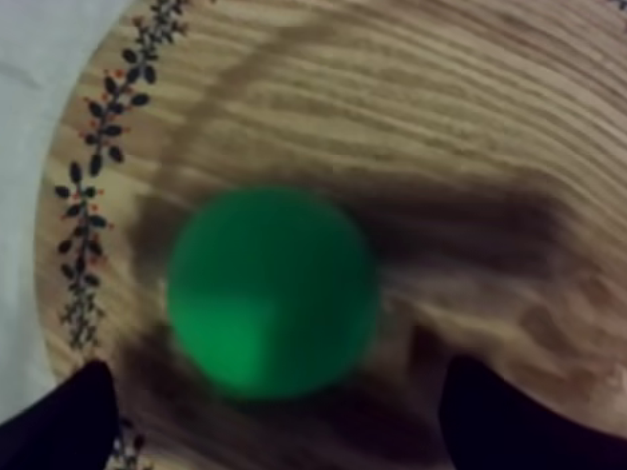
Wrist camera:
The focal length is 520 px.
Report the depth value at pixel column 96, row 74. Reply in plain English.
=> Close to 20.2 cm.
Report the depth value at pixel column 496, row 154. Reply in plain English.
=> Close to 18.5 cm.
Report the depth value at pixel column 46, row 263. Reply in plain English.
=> Close to 21.6 cm.
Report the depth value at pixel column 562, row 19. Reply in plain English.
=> Close to 17.0 cm.
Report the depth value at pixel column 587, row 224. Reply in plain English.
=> Close to 18.3 cm.
